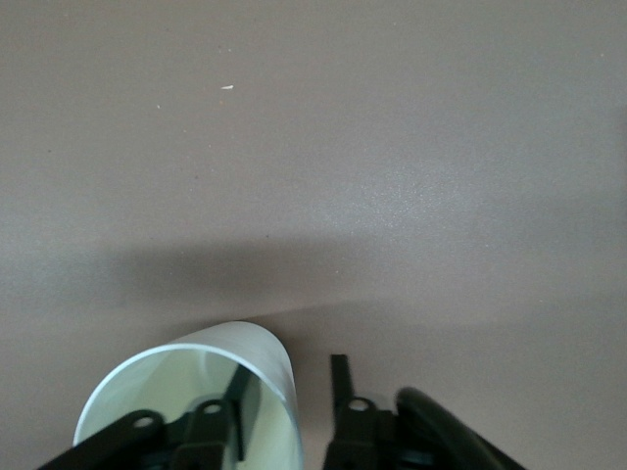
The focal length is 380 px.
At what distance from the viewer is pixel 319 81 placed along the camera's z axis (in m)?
0.204

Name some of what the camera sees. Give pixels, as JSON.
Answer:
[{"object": "cup", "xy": [256, 345]}]

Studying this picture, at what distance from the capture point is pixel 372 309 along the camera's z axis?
0.202 meters

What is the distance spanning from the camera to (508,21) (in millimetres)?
202

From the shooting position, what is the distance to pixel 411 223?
20.2 cm

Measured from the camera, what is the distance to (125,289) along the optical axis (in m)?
0.204

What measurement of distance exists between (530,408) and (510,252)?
3.31 inches

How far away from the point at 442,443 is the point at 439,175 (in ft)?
0.458

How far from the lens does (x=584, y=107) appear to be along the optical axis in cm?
20.1

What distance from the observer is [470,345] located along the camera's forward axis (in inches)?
7.90

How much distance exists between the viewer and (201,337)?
14.4 centimetres

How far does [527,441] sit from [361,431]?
0.150 metres

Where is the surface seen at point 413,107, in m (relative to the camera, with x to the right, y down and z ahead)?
(0.053, -0.069, 0.203)

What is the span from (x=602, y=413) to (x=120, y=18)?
33.6 cm

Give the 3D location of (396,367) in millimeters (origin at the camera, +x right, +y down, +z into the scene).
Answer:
(43, 70, 201)
